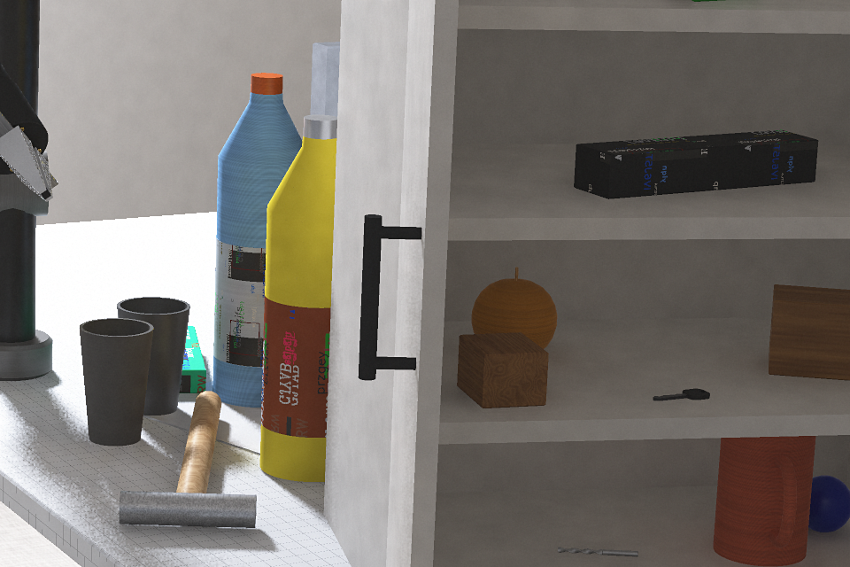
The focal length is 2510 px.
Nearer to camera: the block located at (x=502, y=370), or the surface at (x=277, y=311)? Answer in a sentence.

That would be the block located at (x=502, y=370).

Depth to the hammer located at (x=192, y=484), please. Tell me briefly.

Depth: 2.07 m.

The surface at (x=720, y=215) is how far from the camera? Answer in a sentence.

It's 1.80 m away.

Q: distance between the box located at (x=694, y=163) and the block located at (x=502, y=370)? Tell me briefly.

Around 0.22 m, point to point.

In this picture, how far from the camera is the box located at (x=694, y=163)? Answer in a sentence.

It's roughly 1.88 m from the lens.

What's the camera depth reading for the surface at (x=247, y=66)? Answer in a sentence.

It's about 6.39 m away.

